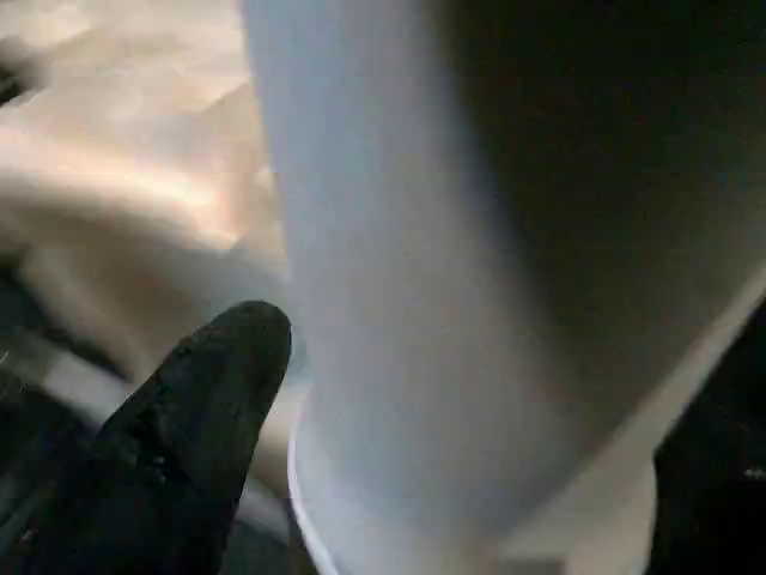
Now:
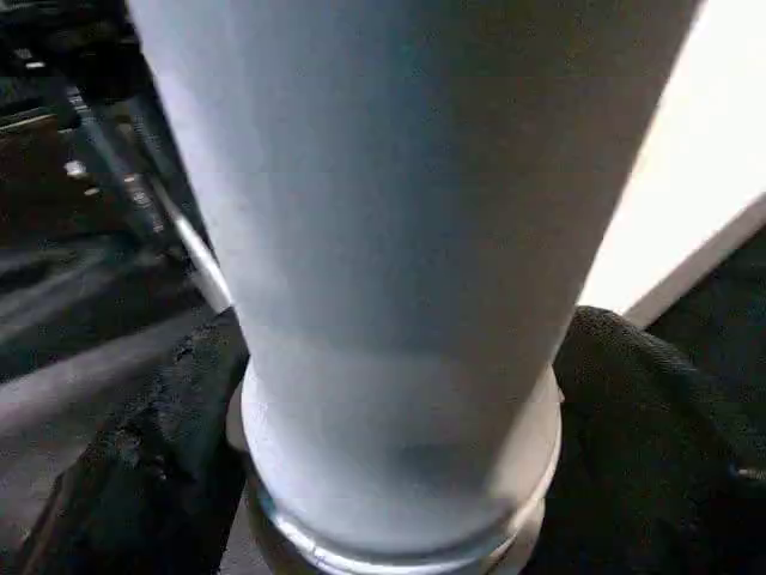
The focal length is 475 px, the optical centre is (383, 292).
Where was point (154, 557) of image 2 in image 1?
on the gripper
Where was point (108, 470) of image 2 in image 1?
on the gripper
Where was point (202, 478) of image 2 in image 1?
on the gripper
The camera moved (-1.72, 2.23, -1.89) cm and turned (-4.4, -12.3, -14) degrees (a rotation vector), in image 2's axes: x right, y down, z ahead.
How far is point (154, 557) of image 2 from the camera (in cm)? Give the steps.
Same point in image 1: it moves with the camera, so can't triangulate
Depth ≈ 6.1 cm
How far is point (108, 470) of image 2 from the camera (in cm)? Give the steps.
Same point in image 1: it moves with the camera, so can't triangulate
Depth ≈ 6.5 cm
